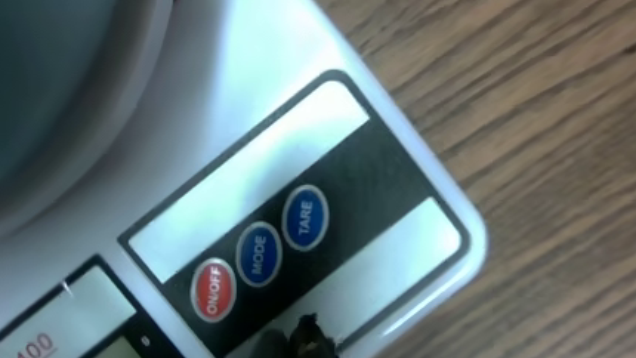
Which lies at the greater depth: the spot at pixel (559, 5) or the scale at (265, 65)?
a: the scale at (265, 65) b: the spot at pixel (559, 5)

b

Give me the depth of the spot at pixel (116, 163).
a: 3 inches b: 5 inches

b

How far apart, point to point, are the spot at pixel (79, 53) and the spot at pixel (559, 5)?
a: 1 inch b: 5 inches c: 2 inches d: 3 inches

b

